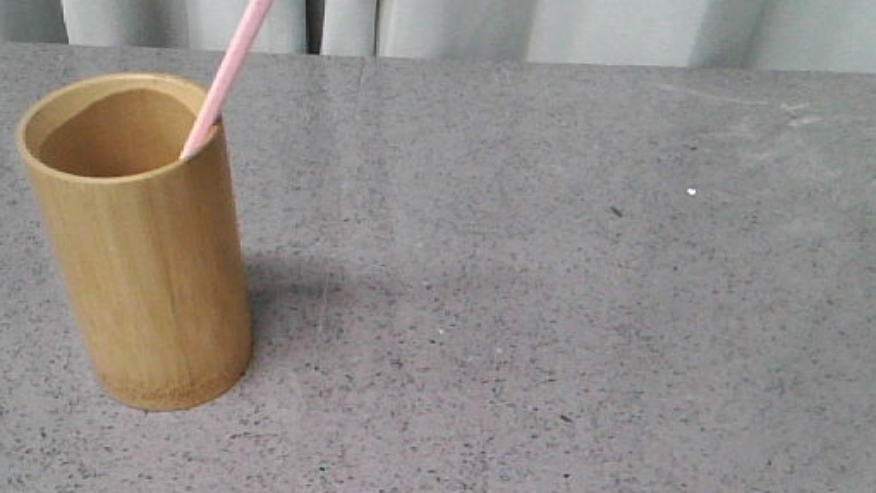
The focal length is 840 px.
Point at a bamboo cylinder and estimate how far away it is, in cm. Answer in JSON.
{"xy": [141, 225], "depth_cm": 31.5}
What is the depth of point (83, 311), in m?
0.36
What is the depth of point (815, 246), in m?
0.48
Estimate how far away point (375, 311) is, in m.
0.44
